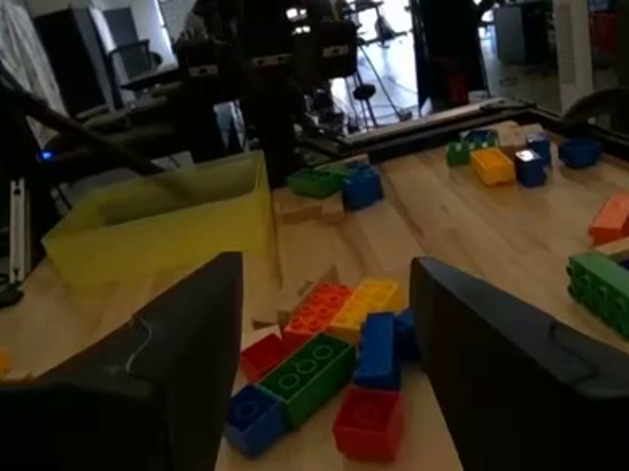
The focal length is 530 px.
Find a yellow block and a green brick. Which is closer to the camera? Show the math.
Yellow block: pixel (377, 296), depth ≈ 40.3 cm
Green brick: pixel (312, 375), depth ≈ 33.1 cm
Depths: 33.1 < 40.3
Answer: green brick
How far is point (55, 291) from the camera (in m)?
0.613
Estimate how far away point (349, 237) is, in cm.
55.6
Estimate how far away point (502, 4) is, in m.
4.526
